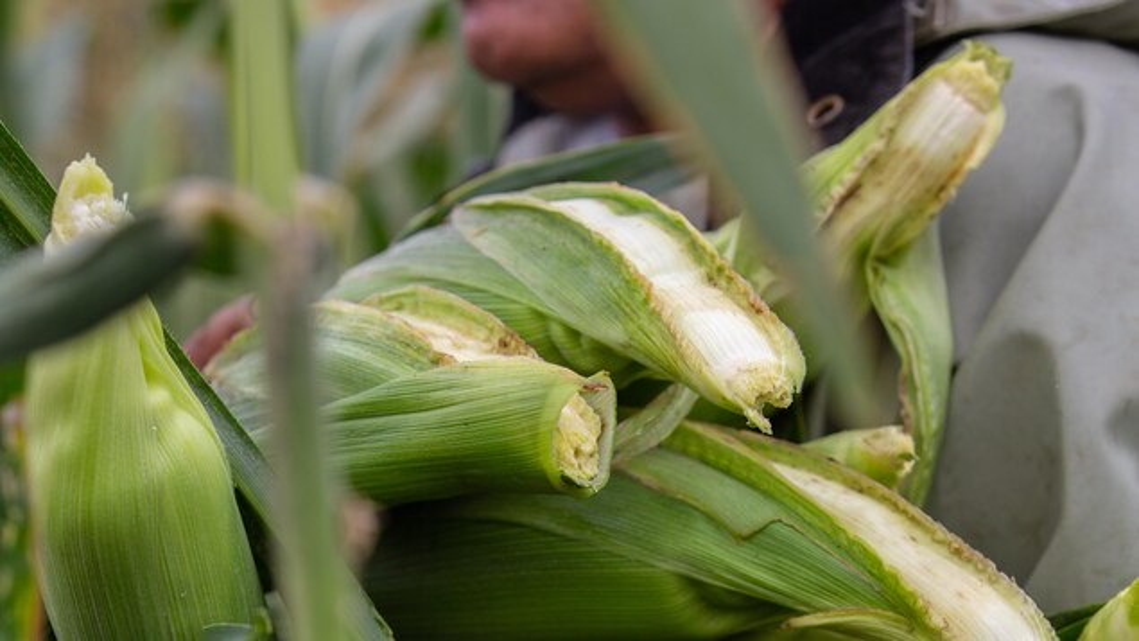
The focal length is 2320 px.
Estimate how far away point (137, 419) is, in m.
0.75
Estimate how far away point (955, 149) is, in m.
0.97
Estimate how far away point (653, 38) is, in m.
0.49
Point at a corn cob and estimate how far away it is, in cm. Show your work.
Pixel: (608, 289)
Opposite edges: (350, 272), (799, 351)
Span in pixels = √((799 - 350)² + (351 - 272)²) = 456 px
Physical span ≈ 17.0 cm
Distance from the camera = focal length × physical span / span in pixels = 2320 × 17.0 / 456 = 86.5 cm
